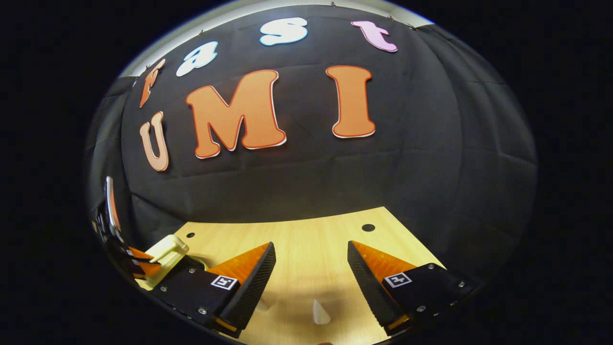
[request] Depth estimate for point 375,254, please.
Options: 2.6 centimetres | 5.4 centimetres | 1.3 centimetres | 10.9 centimetres
[reply] 10.9 centimetres
[request] How far does point 325,213 lie from the point of view of this shot?
Options: 62.1 centimetres | 31.5 centimetres | 16.0 centimetres | 122.4 centimetres
[reply] 62.1 centimetres
[request] Tell me the distance between the camera and point 407,201.
Options: 91.8 centimetres | 59.0 centimetres
[reply] 59.0 centimetres
[request] Is point 371,194 more distant from the camera than 31 centimetres?
Options: No | Yes
[reply] Yes
[request] Calculate the distance from point 369,166 to point 367,196.
Options: 25.8 centimetres | 15.1 centimetres | 44.2 centimetres | 8.8 centimetres
[reply] 15.1 centimetres
